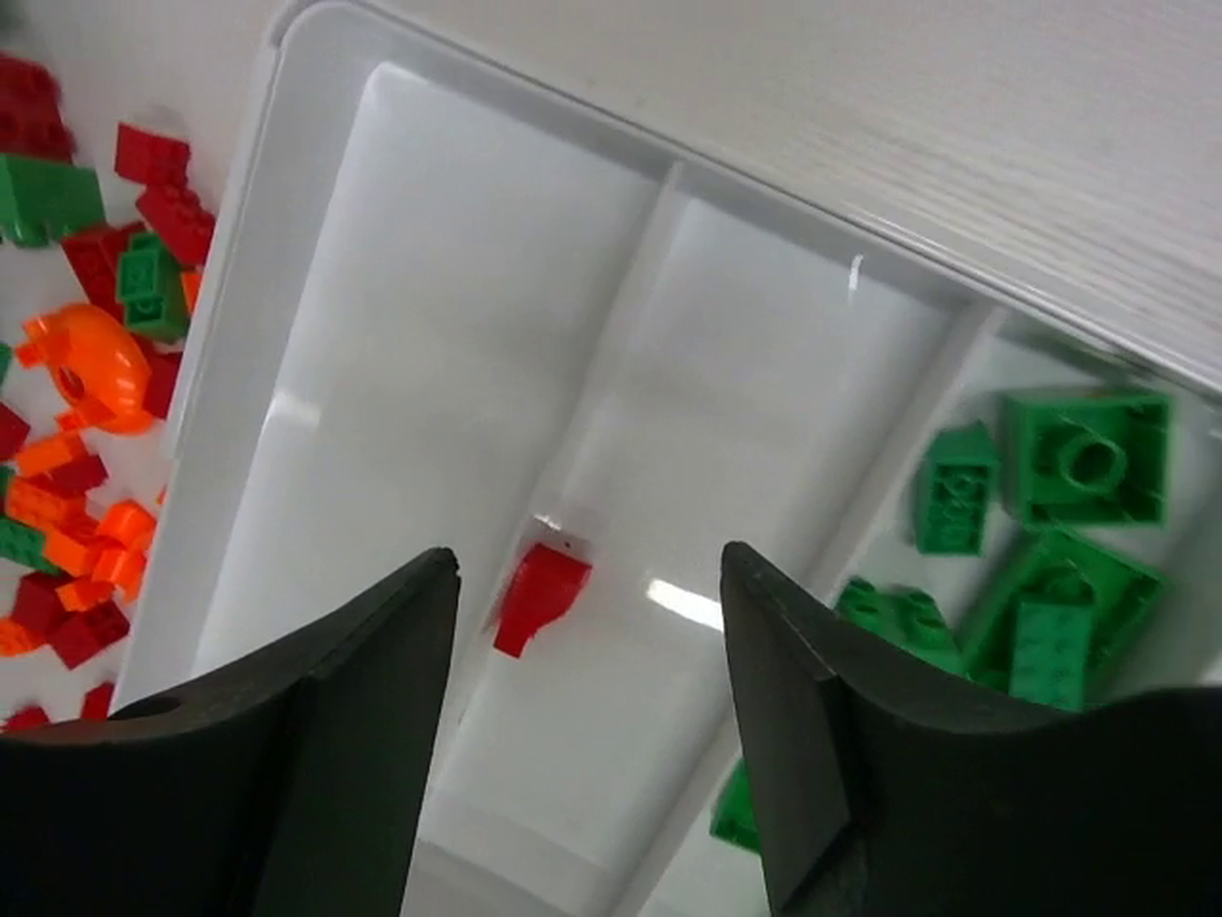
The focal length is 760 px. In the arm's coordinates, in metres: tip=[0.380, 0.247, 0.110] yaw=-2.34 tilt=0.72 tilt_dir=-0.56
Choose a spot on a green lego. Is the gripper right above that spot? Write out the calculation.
Green lego: pixel (1089, 449)
Spot straight below the gripper: (644, 482)
Offset right in the image ≈ 0.112 m
Offset up in the image ≈ 0.015 m
Image right, in the arm's axes = (cos(yaw), sin(yaw)) = (cos(-2.34), sin(-2.34)) = (-0.696, -0.718)
Image up, in the arm's axes = (-sin(yaw), cos(yaw)) = (0.718, -0.696)
Move = offset right × image right + offset up × image up = 0.112 × (-0.696, -0.718) + 0.015 × (0.718, -0.696) = (-0.067, -0.091) m
New position = tip + move = (0.380, 0.247) + (-0.067, -0.091) = (0.313, 0.156) m
Length of the move = √((-0.067)² + (-0.091)²) = 0.113 m
Lined up (within 0.02 m)? 0.113 ≥ 0.02, so no
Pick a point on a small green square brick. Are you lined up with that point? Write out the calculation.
Small green square brick: pixel (1051, 631)
Spot straight below the gripper: (644, 482)
Offset right in the image ≈ 0.107 m
Offset up in the image ≈ -0.030 m
Image right, in the arm's axes = (cos(yaw), sin(yaw)) = (cos(-2.34), sin(-2.34)) = (-0.696, -0.718)
Image up, in the arm's axes = (-sin(yaw), cos(yaw)) = (0.718, -0.696)
Move = offset right × image right + offset up × image up = 0.107 × (-0.696, -0.718) + (-0.030) × (0.718, -0.696) = (-0.096, -0.056) m
New position = tip + move = (0.380, 0.247) + (-0.096, -0.056) = (0.284, 0.191) m
Length of the move = √((-0.096)² + (-0.056)²) = 0.111 m
Lined up (within 0.02 m)? 0.111 ≥ 0.02, so no
